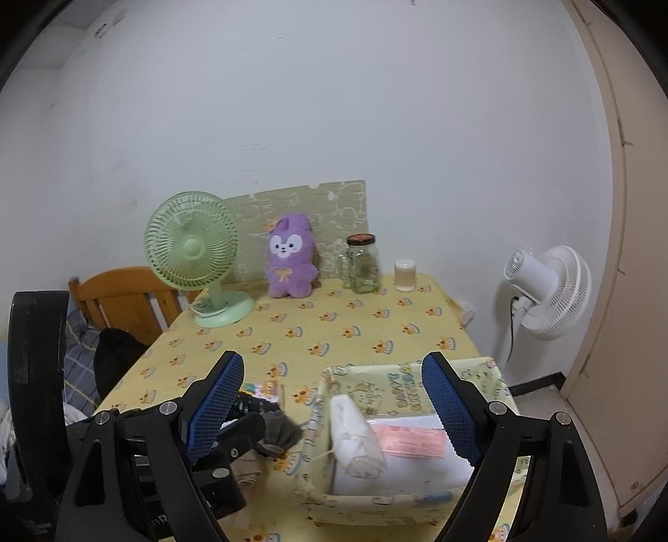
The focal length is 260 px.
**Question:** Does dragging the white fan at (x=553, y=279) leftward take it away from the middle of the image?
**Answer:** No.

**Question:** If you rotated the image a half turn, which side of the white fan at (x=553, y=279) would the purple plush be on, left or right?
**Answer:** Right.

**Question:** If this image were split down the middle into two tiles, which tile would hold the green fan at (x=191, y=238), left or right?
**Answer:** Left.

